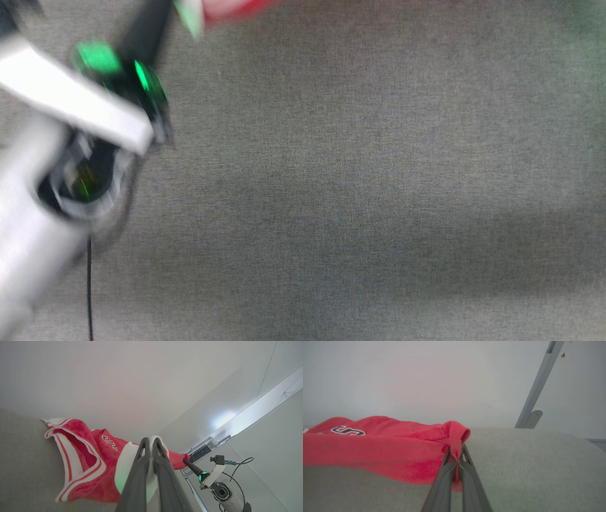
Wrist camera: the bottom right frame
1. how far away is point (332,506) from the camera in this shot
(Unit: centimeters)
Close to 16.3cm.
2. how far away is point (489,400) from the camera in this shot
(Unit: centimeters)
Close to 38.0cm.
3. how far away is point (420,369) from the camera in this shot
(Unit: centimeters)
Close to 31.5cm.
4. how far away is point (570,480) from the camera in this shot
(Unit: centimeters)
Close to 17.8cm.
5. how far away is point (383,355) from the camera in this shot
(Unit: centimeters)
Close to 29.0cm.
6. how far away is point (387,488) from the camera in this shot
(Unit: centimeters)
Close to 17.9cm.
